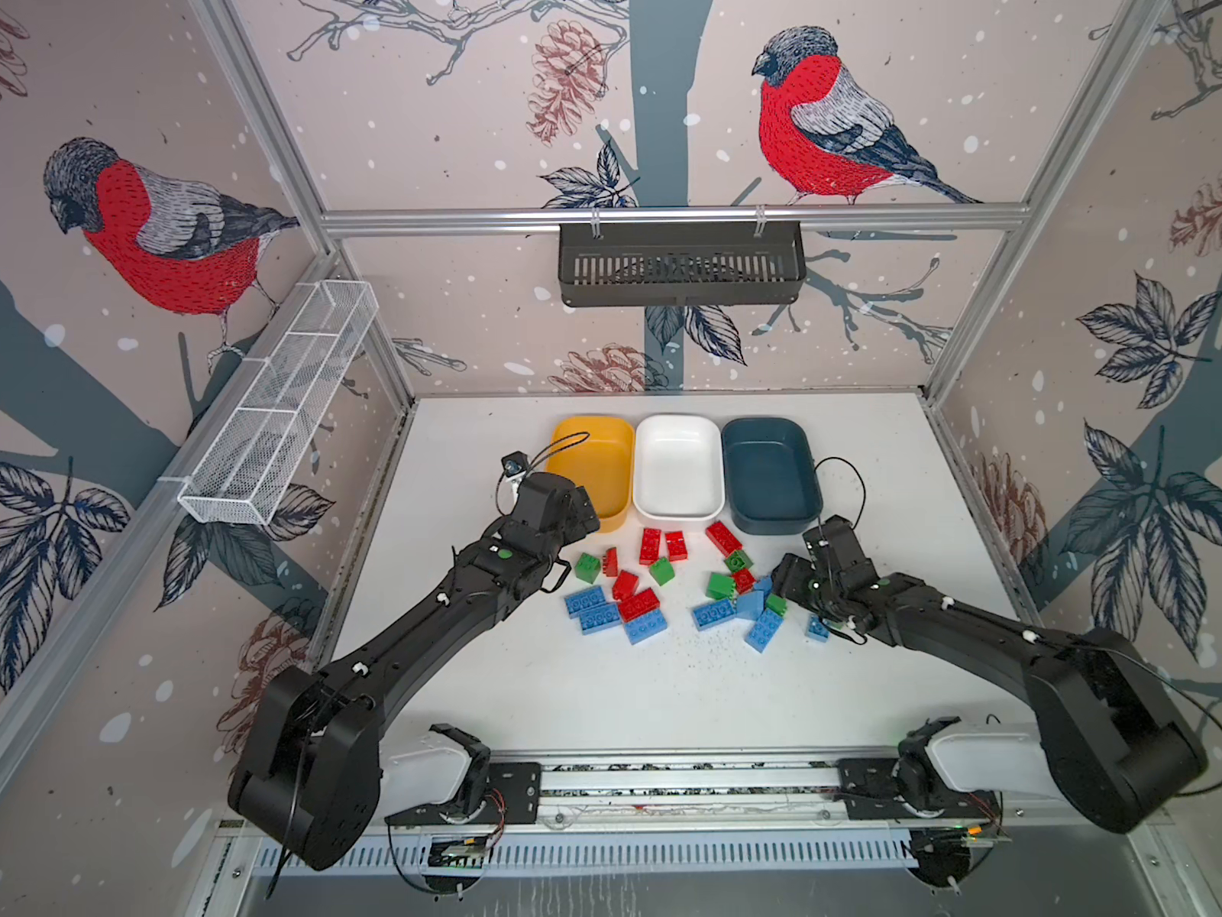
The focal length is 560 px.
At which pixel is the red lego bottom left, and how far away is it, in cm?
(644, 602), 90.8 cm
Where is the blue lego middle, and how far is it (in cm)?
(708, 615), 89.2 cm
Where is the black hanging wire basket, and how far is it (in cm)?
(617, 264), 108.2 cm
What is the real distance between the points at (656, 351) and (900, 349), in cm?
52.9
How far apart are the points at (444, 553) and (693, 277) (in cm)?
69.2
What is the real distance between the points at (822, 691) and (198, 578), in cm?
87.2
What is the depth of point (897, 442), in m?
1.152
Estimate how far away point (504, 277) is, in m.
1.065
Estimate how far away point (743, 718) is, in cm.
82.1
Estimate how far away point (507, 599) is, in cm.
58.0
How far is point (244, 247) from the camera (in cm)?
80.4
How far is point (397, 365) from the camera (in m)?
1.209
